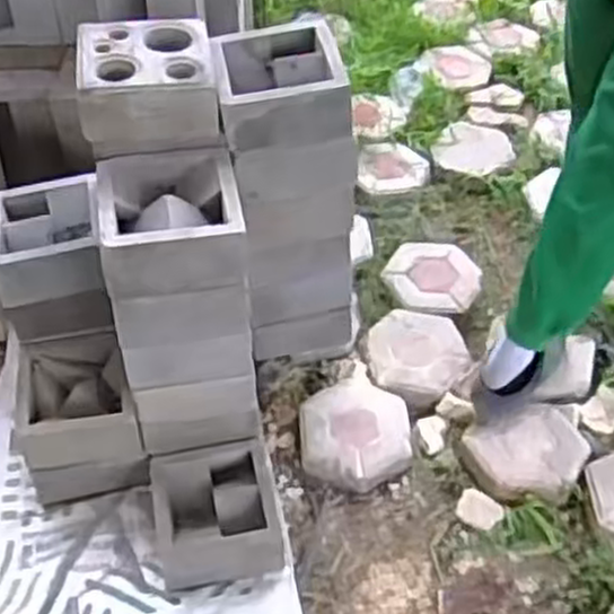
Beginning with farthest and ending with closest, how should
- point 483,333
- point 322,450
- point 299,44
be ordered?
1. point 483,333
2. point 322,450
3. point 299,44

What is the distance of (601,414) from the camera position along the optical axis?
165.3 cm

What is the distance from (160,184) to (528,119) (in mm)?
1214

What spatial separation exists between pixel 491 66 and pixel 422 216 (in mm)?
597

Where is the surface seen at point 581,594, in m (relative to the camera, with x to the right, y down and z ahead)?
(0.430, 0.450, 1.424)

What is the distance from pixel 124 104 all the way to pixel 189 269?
0.861 ft

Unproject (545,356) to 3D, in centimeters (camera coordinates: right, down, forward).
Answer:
(44.3, 9.0, 166.5)

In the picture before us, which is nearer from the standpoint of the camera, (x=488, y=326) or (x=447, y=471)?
(x=447, y=471)

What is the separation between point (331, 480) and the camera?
1575 mm

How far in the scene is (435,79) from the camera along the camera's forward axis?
2.30 m

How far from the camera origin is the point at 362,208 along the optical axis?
1.96 m

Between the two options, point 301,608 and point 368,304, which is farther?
point 368,304

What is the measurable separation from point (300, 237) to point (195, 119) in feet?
0.97

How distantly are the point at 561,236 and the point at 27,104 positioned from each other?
1102 millimetres

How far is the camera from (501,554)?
1478 mm

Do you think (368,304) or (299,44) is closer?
(299,44)

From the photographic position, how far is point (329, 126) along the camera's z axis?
1.35 meters

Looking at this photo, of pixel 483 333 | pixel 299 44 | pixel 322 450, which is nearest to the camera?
pixel 299 44

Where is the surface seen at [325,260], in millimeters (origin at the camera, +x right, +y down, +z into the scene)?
(32, -83, 1546)

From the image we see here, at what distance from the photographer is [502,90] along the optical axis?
2.26 meters

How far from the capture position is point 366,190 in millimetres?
2022

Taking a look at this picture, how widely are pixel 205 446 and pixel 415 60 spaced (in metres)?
1.32

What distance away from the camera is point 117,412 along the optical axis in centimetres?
152.4
